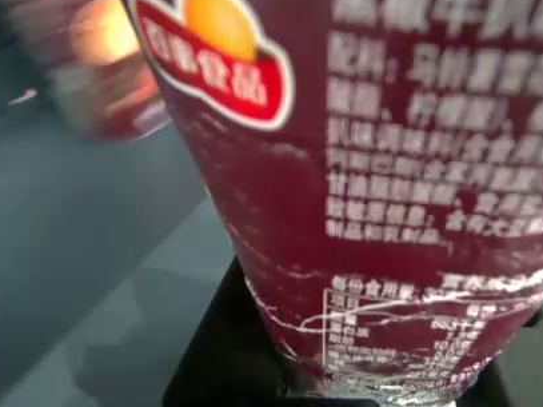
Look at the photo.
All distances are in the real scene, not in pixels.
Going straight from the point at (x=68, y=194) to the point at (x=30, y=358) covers 11.3cm.
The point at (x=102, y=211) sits 30.0cm from the camera.
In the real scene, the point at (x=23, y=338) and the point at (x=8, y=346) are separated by 0.7cm, point to point.
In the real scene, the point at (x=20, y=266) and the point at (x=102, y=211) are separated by 5.5cm, point to point.
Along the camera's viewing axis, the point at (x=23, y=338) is 24.5cm out.
